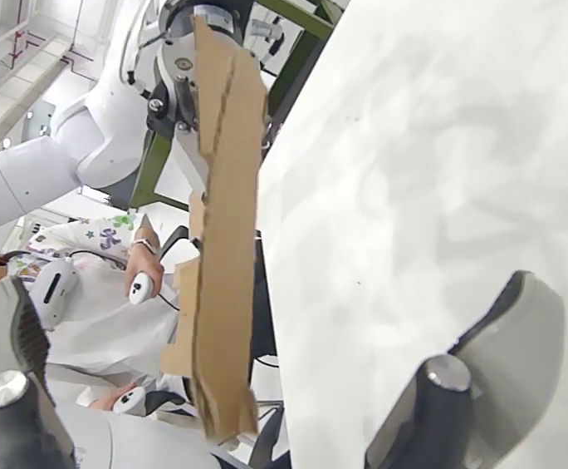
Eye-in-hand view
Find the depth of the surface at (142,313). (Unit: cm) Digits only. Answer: 90.0
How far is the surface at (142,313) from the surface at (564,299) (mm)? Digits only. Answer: 847
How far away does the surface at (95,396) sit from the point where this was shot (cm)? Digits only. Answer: 84.8
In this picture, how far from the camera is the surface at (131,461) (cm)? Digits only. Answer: 45.3
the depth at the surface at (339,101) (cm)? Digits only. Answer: 53.1
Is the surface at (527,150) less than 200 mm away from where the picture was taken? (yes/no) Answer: no
